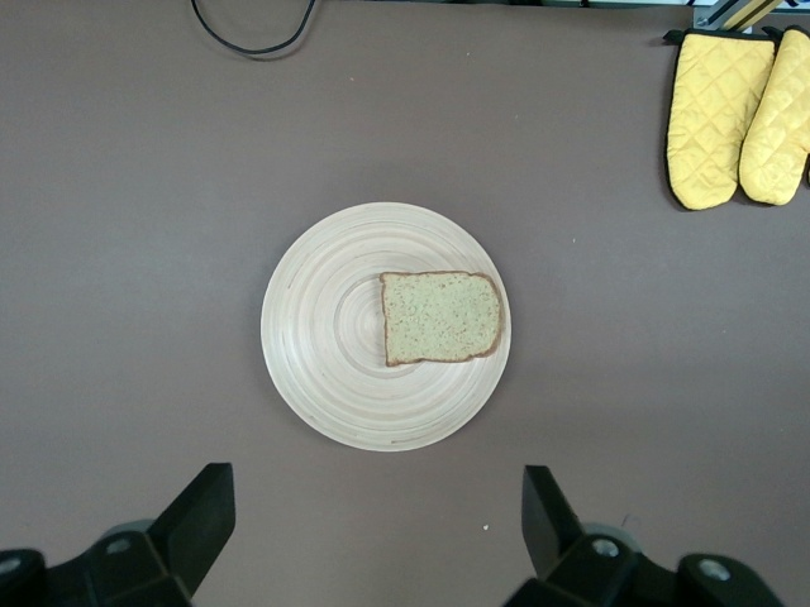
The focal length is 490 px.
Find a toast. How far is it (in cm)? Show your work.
Position in the image: (439, 315)
Edge pixels: (385, 320), (502, 313)
Span in the image = √((502 − 385)² + (320 − 313)²) = 117 px
Actual span ≈ 14.1 cm
Depth = focal length × actual span / span in the image = 490 × 14.1 / 117 = 59.1 cm
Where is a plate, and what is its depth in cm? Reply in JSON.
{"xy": [329, 366], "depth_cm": 60.9}
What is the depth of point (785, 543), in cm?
66.0
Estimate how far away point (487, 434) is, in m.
0.638
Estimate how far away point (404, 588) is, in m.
0.630
